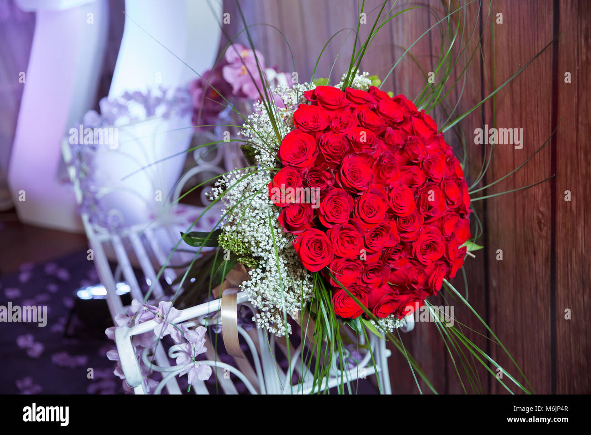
Q1. please estimate depth for the bouquet of red roses at pixel (372, 199)
[centimetres] No need to be exact.
A1. approximately 66 cm

Q2. What depth would a depth sensor at the camera report for the green leaf at pixel (201, 238)? [centimetres] No need to be exact.
A2. approximately 79 cm

Q3. Compute the depth of the purple orchid flower at pixel (165, 318) in camera coordinates. [centimetres] No need to be exact.
A3. approximately 75 cm

